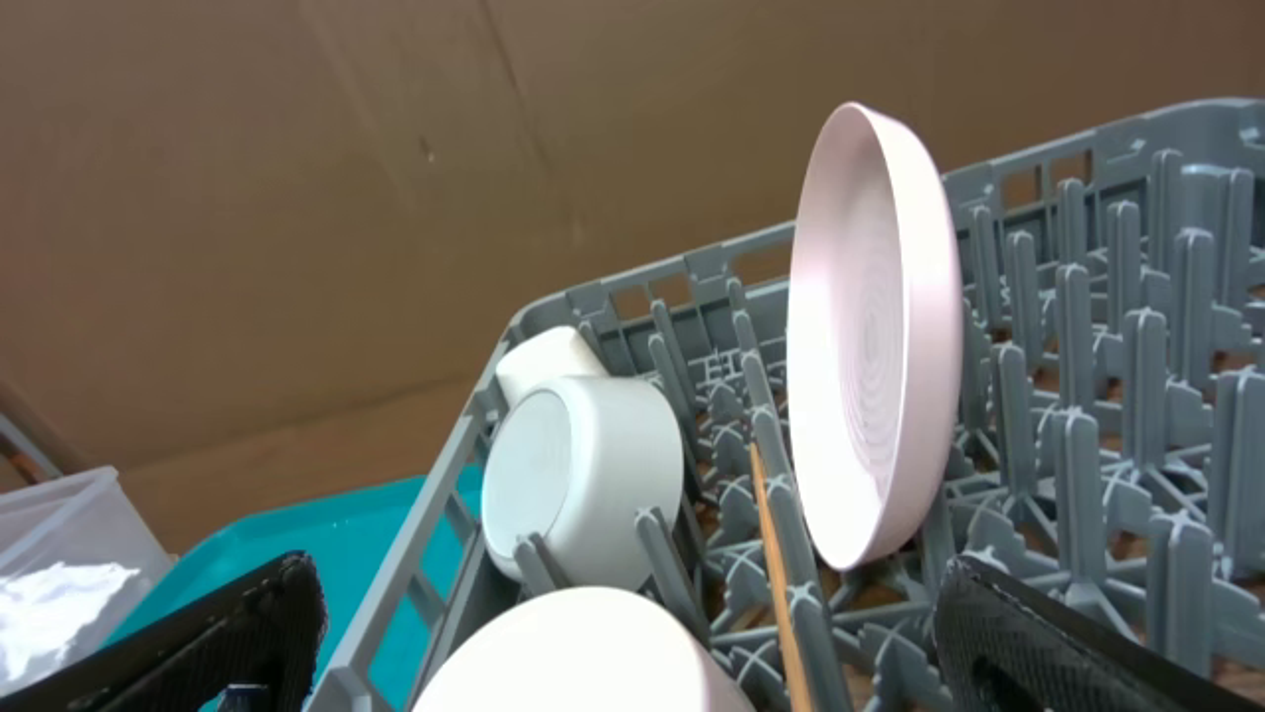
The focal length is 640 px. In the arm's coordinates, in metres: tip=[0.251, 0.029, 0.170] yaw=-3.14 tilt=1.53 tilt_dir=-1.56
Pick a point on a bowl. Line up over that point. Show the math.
Bowl: pixel (584, 465)
Spot straight below the gripper: below the image
Offset right in the image ~ -0.050 m
Offset up in the image ~ 0.156 m
Image right, in the arm's axes = (cos(yaw), sin(yaw)) = (cos(-3.14), sin(-3.14)) = (-1.000, -0.002)
Image up, in the arm's axes = (-sin(yaw), cos(yaw)) = (0.002, -1.000)
Move = offset right * image right + offset up * image up = -0.050 * (-1.000, -0.002) + 0.156 * (0.002, -1.000) = (0.050, -0.156) m
Goal = tip + move = (0.251, 0.029) + (0.050, -0.156) = (0.301, -0.127) m
Length of the move = sqrt(0.050**2 + (-0.156)**2) = 0.164 m
Lined up before the move (within 0.02 m)? 0.164 >= 0.02, so no
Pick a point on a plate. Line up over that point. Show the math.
Plate: pixel (880, 337)
Spot straight below the gripper: below the image
Offset right in the image ~ 0.089 m
Offset up in the image ~ 0.190 m
Image right, in the arm's axes = (cos(yaw), sin(yaw)) = (cos(-3.14), sin(-3.14)) = (-1.000, -0.002)
Image up, in the arm's axes = (-sin(yaw), cos(yaw)) = (0.002, -1.000)
Move = offset right * image right + offset up * image up = 0.089 * (-1.000, -0.002) + 0.190 * (0.002, -1.000) = (-0.089, -0.190) m
Goal = tip + move = (0.251, 0.029) + (-0.089, -0.190) = (0.162, -0.161) m
Length of the move = sqrt((-0.089)**2 + (-0.190)**2) = 0.210 m
Lined up before the move (within 0.02 m)? 0.210 >= 0.02, so no
